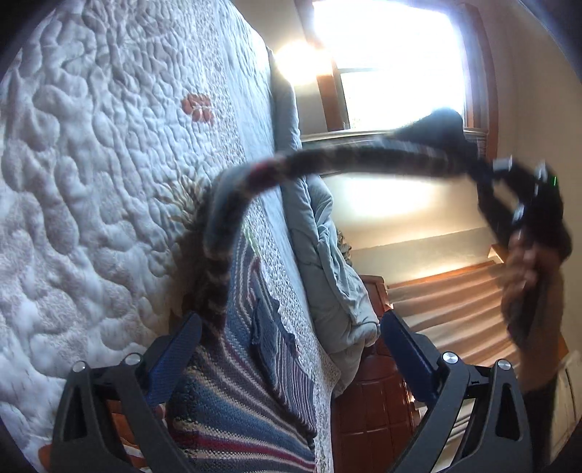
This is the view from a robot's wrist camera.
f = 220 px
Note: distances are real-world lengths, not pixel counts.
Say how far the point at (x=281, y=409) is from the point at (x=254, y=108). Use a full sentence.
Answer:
The point at (x=281, y=409) and the point at (x=254, y=108) sit about 81.7 cm from each other.
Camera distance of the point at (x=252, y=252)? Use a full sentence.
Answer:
Measured from the camera, the point at (x=252, y=252) is 34.6 cm away.
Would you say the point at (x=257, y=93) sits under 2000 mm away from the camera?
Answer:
Yes
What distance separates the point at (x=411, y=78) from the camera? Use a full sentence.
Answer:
The z-distance from the camera to the point at (x=411, y=78) is 134.8 cm.
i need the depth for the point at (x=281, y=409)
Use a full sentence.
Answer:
The distance from the camera to the point at (x=281, y=409) is 29.9 cm.
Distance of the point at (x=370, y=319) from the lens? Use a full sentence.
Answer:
The distance between the lens and the point at (x=370, y=319) is 118.4 cm.
